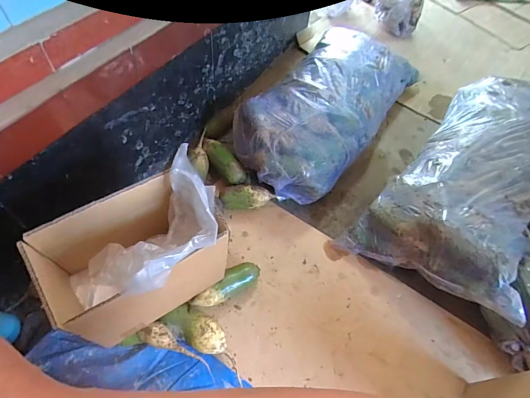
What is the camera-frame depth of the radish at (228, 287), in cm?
74.4
